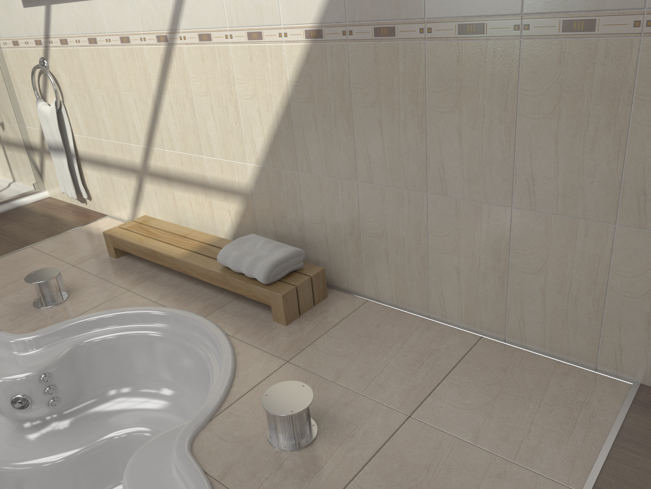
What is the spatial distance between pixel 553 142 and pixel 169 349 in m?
1.66

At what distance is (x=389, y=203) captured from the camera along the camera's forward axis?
2.09m

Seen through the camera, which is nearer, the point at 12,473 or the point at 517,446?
the point at 517,446

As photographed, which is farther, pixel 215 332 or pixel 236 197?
pixel 236 197

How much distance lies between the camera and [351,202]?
2.20m

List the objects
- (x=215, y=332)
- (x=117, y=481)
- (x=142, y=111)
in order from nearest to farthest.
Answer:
(x=215, y=332) < (x=117, y=481) < (x=142, y=111)

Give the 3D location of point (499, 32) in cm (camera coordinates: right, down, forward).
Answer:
(49, -60, 160)

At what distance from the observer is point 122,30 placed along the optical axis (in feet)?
8.96

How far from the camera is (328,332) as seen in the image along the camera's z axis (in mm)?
2138

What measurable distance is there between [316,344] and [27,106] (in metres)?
2.83

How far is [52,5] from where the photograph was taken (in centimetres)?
305

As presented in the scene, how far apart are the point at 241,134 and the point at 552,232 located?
4.48ft

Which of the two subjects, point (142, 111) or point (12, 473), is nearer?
point (12, 473)

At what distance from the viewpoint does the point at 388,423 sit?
1.67 meters

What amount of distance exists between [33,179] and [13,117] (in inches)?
17.0

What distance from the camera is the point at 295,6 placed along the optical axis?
6.63ft

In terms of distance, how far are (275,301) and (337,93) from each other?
0.81 m

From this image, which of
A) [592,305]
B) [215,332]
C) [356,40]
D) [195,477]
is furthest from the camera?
[215,332]

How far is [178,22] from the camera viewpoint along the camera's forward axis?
2451 millimetres

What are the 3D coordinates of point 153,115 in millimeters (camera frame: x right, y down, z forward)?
(-865, -647, 2834)

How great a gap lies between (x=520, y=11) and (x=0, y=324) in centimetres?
233

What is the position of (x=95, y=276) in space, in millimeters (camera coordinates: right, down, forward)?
(-1131, 154, 2766)

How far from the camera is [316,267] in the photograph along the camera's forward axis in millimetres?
2328
